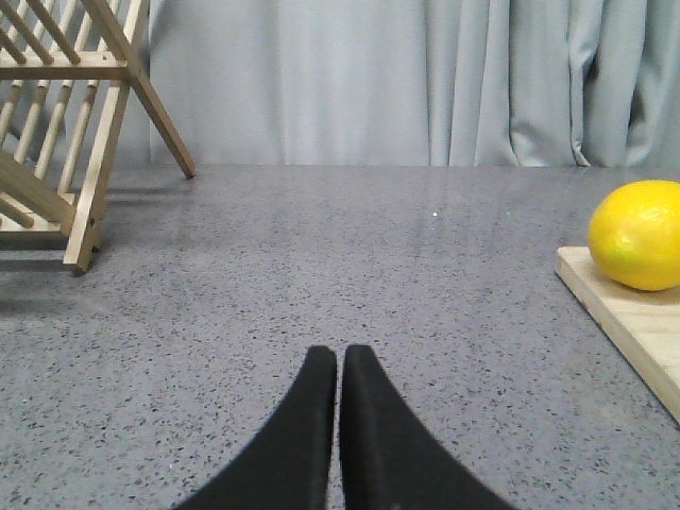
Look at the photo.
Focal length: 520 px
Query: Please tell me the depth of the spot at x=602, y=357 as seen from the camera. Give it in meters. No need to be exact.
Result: Approximately 0.29 m
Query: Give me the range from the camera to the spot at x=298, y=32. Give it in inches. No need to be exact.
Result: Approximately 26 in
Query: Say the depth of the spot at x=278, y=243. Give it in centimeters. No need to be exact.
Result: Approximately 45 cm
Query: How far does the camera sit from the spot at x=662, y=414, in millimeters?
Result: Approximately 247 mm
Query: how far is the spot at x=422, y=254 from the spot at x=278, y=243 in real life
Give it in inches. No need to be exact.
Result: Approximately 5 in
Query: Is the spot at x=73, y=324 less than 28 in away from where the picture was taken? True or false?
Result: True
